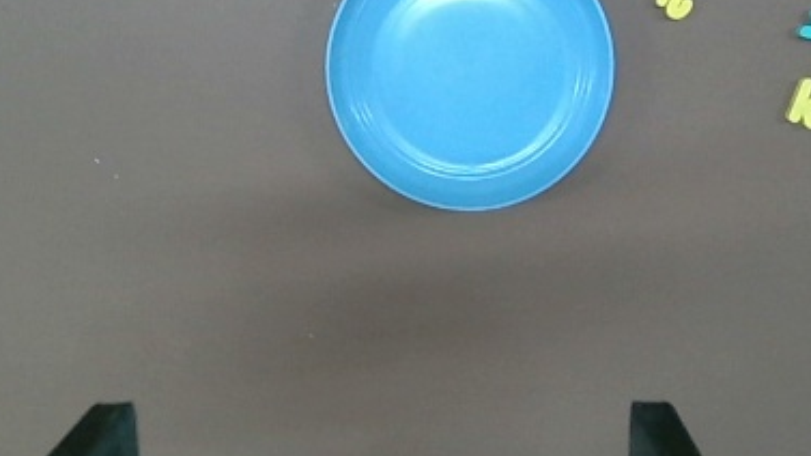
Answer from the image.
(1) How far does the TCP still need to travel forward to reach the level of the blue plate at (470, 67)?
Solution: About 43 centimeters along the axis.
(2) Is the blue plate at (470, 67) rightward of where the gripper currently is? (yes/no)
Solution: Yes
